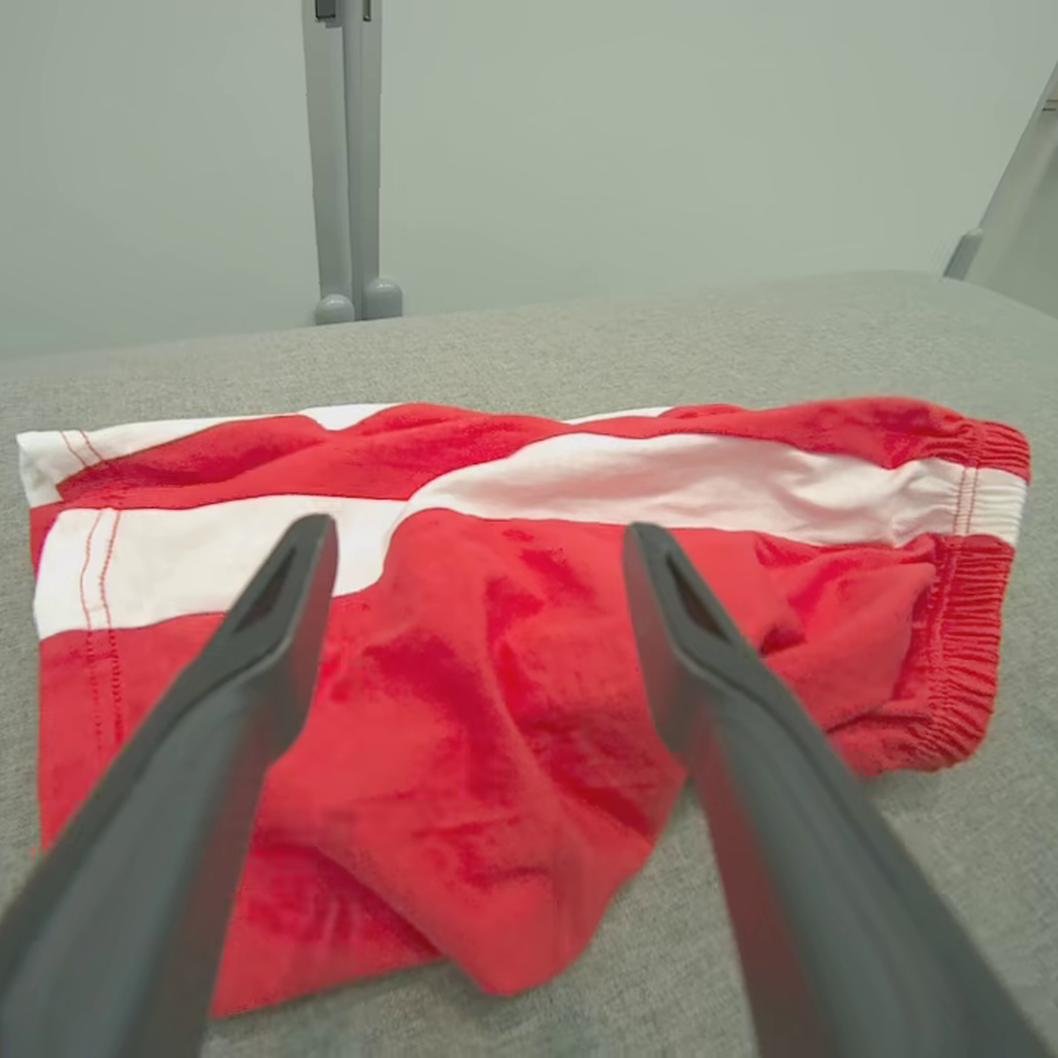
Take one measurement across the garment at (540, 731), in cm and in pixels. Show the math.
Physical size: about 15.3 cm
Opposite edges: (520, 416), (556, 972)
Size in the image = sqrt((556 - 520)^2 + (972 - 416)^2) = 557 px
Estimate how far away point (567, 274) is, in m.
0.792
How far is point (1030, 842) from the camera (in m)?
0.189
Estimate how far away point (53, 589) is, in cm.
18.6
